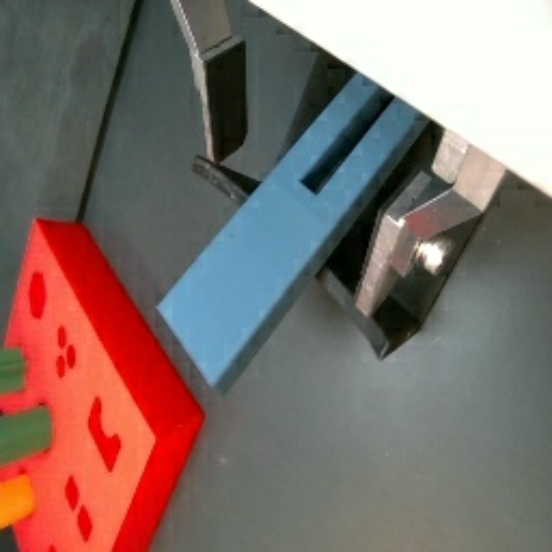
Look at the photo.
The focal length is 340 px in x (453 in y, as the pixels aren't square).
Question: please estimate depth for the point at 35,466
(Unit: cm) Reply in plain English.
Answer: From the viewpoint of this photo, the point at 35,466 is 33.1 cm away.

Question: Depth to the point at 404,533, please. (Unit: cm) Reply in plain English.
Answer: Measured from the camera, the point at 404,533 is 19.0 cm away.

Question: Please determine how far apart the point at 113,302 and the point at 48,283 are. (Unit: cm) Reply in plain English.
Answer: distance from the point at 113,302 to the point at 48,283 is roughly 6.7 cm

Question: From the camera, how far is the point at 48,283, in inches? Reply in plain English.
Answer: The distance between the lens and the point at 48,283 is 12.5 in.

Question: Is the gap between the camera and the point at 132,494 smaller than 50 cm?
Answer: yes

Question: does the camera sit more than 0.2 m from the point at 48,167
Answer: yes

